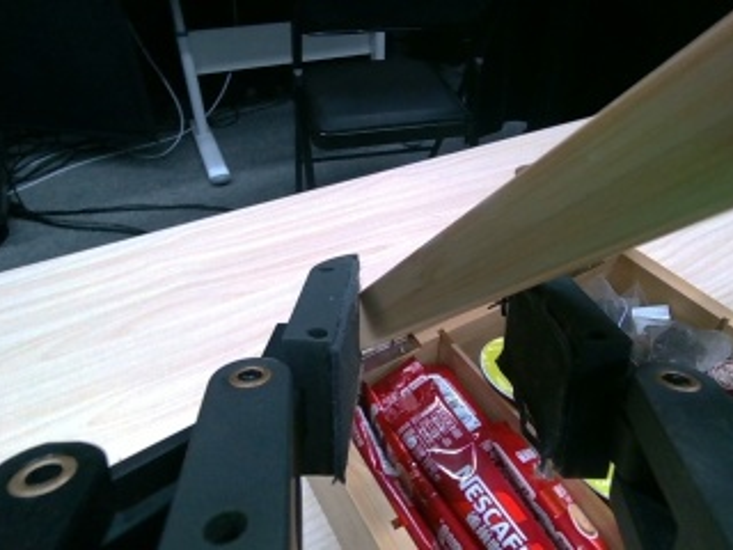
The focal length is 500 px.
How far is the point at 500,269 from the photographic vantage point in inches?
2.73

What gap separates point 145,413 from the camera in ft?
0.994

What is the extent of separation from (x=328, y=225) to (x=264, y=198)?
1.299 m

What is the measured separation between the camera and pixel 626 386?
0.072 m

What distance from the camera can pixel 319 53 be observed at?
199.1 cm

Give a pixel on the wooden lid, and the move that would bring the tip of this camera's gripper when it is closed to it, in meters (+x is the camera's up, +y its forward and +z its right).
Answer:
[651, 150], offset (0.020, -0.066, 0.012)

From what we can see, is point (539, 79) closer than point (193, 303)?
No

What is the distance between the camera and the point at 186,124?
2054 millimetres

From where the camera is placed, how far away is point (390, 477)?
204mm

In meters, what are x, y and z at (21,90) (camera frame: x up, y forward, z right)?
(0.588, 1.635, -1.095)

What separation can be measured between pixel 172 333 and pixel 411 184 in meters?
0.274

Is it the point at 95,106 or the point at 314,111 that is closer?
the point at 314,111

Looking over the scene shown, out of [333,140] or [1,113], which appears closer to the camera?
[333,140]

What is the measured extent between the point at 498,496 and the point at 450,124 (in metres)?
1.101

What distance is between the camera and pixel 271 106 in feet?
7.471

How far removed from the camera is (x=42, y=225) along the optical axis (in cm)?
155.6

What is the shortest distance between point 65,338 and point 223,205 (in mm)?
1364

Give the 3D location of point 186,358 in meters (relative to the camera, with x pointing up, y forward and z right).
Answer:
(-0.055, 0.334, -0.118)
